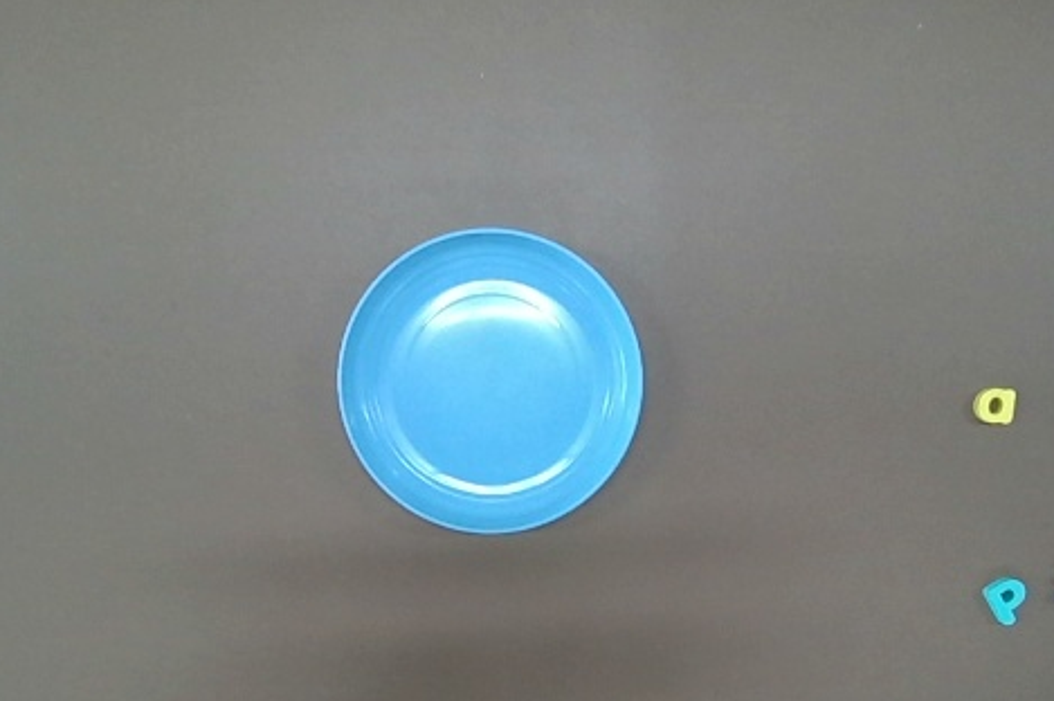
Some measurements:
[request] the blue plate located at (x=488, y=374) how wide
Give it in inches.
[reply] About 7.7 in.
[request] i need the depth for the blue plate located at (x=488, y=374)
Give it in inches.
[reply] About 22.8 in.
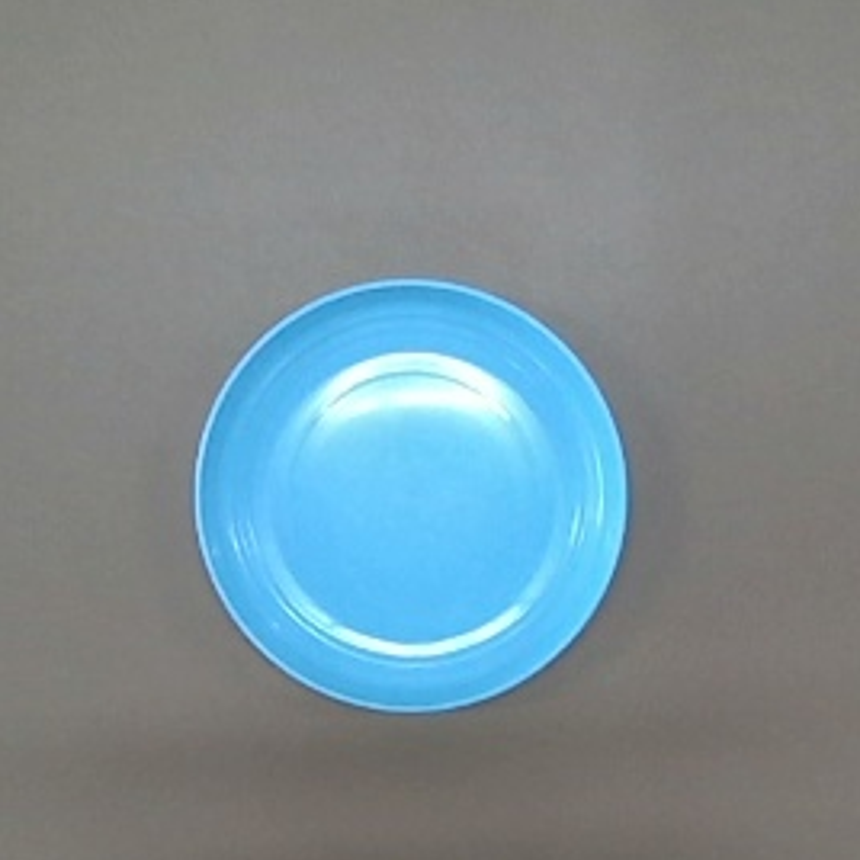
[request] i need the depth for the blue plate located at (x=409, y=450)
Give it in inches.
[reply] About 22.9 in.
